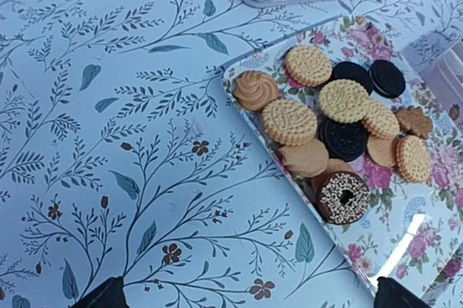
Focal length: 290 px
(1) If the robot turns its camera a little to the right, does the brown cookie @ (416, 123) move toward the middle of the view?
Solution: yes
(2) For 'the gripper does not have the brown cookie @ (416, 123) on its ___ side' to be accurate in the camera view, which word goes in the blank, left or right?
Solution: left
